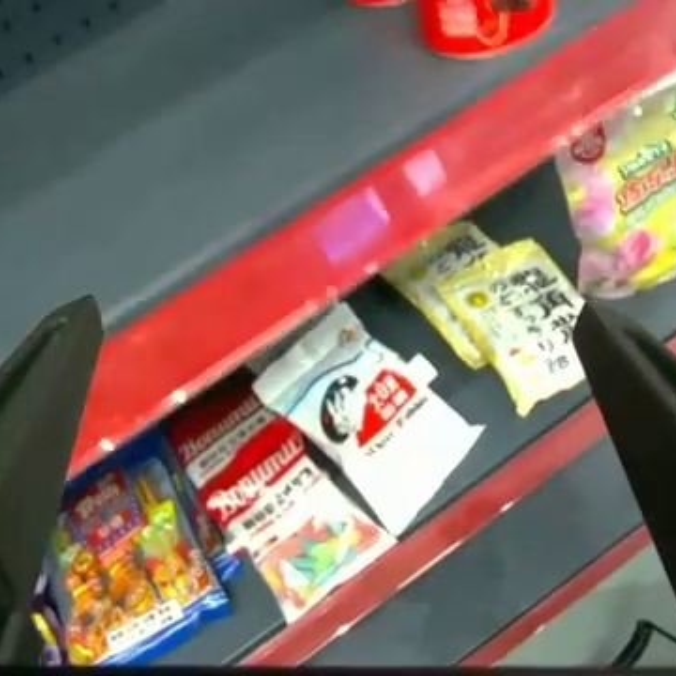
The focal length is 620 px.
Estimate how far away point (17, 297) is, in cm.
29.4
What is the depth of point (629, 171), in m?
0.58
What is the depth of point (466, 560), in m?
0.95
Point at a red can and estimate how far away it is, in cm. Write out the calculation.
Location: (474, 29)
Edge pixels: (423, 29), (543, 29)
Size in pixels = 543 - 423 = 120 px
True size ≈ 5.6 cm
Distance from the camera = focal length · true size / size in pixels = 620 · 5.6 / 120 = 28.9 cm
